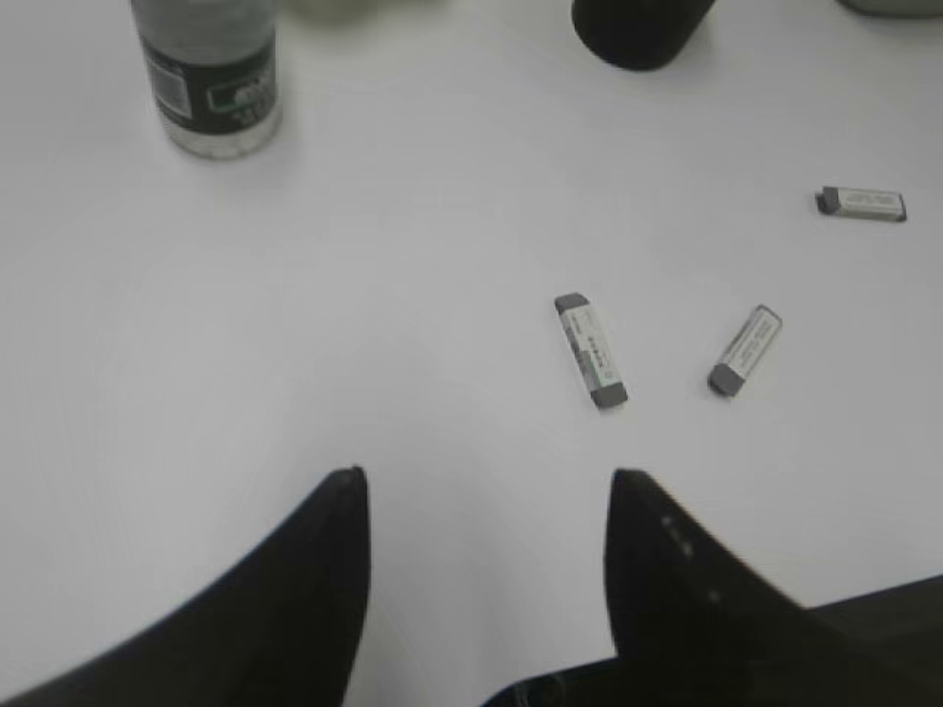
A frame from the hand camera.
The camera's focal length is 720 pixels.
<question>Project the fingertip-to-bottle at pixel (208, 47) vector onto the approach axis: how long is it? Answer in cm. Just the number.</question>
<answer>21.7</answer>
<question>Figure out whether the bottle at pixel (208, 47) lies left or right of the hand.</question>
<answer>left</answer>
